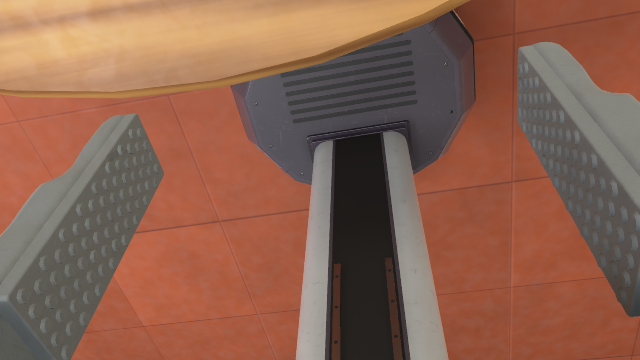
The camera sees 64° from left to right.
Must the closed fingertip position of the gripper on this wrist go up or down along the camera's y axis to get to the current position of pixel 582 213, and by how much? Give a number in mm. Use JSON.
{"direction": "down", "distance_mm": 24}

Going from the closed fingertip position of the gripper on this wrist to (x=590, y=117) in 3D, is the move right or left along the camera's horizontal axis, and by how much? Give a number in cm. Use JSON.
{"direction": "right", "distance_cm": 5.1}

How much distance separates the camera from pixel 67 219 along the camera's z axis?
11.0cm

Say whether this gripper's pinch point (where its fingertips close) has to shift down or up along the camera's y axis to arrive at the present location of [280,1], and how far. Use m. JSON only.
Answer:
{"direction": "up", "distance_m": 0.148}

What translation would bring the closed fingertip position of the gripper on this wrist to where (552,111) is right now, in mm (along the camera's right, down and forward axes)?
(48, 3, -36)

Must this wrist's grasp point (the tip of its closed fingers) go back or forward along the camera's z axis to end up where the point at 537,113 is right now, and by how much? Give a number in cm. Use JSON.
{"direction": "back", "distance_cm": 2.5}

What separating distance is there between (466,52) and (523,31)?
0.933 feet

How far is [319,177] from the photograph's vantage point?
102.1 cm

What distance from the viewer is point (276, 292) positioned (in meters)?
1.81

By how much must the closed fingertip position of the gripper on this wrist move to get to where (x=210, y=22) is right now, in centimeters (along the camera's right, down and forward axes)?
(-10.6, -13.3, 34.6)

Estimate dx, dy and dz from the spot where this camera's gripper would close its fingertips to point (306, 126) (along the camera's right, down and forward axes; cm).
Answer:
(-3.1, -10.0, 98.5)

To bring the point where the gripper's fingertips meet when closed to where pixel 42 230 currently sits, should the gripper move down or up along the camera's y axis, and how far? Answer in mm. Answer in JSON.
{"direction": "down", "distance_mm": 28}

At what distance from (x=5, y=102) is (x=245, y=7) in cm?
122.3

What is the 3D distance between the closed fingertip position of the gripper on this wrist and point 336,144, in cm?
96.4

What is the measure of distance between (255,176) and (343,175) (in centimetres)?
57.0

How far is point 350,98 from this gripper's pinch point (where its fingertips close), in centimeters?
95.6

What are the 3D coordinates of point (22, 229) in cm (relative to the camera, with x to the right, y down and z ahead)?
(-6.2, 1.0, 10.6)

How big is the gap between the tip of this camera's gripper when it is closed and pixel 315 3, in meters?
0.36

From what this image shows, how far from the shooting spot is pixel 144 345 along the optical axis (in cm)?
201.8

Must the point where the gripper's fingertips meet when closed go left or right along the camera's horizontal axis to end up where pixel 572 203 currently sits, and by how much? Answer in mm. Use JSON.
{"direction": "right", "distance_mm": 51}
